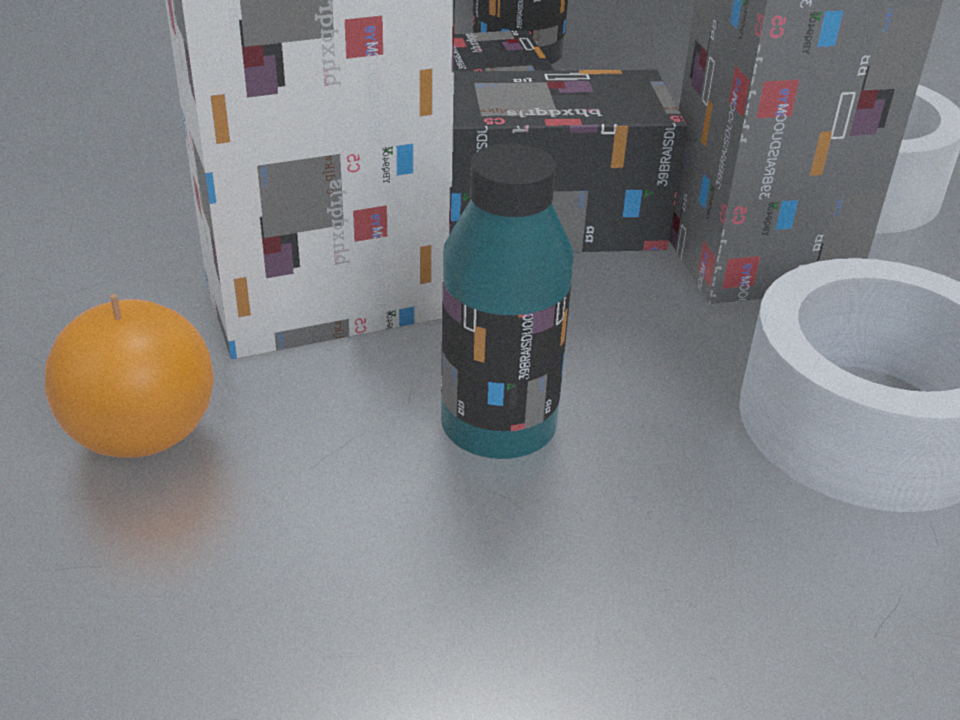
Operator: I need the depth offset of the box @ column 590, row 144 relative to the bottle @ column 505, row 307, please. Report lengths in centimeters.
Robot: 13.1
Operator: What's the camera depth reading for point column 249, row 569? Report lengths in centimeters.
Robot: 39.4
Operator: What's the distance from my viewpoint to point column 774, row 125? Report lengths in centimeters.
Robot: 47.9
